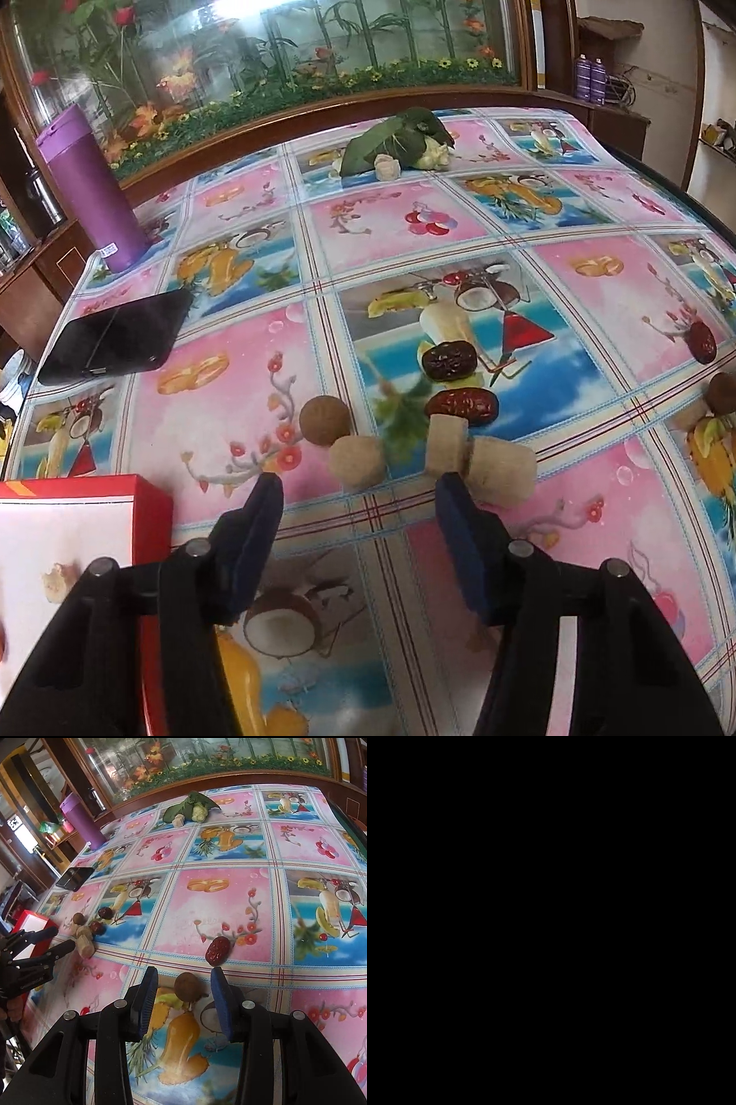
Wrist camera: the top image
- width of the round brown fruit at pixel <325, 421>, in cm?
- It's about 2.3 centimeters across.
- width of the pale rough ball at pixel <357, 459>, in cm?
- It's about 2.3 centimeters across.
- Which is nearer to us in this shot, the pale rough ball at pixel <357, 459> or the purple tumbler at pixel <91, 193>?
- Pretty sure it's the pale rough ball.
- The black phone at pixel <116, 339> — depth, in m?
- Around 0.225 meters.
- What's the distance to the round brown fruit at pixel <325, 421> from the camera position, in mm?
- Estimated at 148 millimeters.
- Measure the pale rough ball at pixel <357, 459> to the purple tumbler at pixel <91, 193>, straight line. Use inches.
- ~15.5 inches
